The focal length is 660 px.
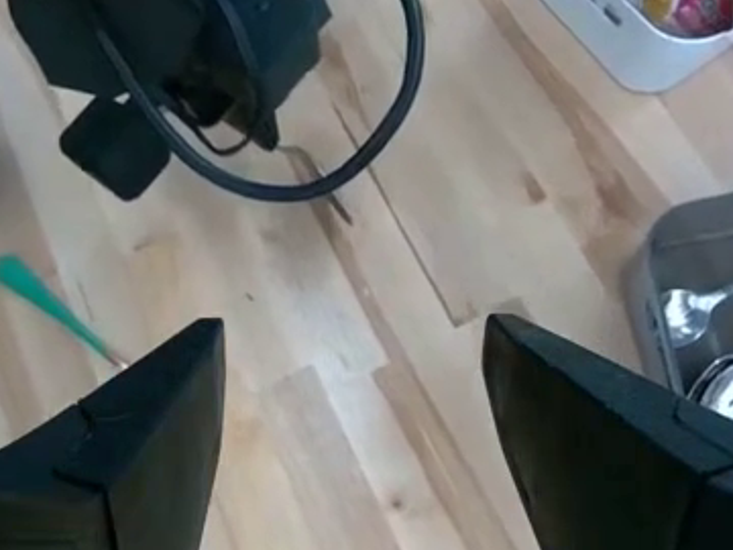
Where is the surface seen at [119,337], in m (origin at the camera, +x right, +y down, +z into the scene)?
(-0.165, 0.041, 0.430)

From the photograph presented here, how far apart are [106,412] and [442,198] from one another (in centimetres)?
36.4

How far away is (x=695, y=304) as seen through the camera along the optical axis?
38.2 centimetres

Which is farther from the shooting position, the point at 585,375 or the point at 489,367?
the point at 489,367

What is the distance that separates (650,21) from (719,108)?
4.03 inches

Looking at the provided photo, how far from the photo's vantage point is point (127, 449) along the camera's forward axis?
0.209 feet

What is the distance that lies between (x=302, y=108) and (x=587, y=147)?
183 millimetres

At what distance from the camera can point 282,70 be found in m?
0.310

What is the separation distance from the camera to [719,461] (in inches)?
2.57

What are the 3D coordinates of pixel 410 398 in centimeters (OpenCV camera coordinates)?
(2.5, 7.3, 40.3)

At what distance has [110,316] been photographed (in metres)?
0.434

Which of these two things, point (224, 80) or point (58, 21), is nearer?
point (58, 21)

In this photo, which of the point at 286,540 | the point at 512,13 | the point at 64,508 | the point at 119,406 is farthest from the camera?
the point at 512,13

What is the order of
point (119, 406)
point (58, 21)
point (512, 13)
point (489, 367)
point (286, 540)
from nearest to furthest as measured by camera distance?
point (119, 406) → point (489, 367) → point (58, 21) → point (286, 540) → point (512, 13)

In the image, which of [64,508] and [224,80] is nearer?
[64,508]

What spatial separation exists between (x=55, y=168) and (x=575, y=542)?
0.463 meters

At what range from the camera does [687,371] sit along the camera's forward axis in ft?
1.255

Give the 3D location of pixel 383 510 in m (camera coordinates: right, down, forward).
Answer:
(0.009, 0.136, 0.394)

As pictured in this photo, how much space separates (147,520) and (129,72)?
222 mm

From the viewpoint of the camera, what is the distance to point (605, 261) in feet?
1.325

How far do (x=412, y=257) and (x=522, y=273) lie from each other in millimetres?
66

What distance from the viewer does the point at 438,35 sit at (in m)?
0.440

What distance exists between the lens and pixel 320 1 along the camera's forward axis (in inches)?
12.23
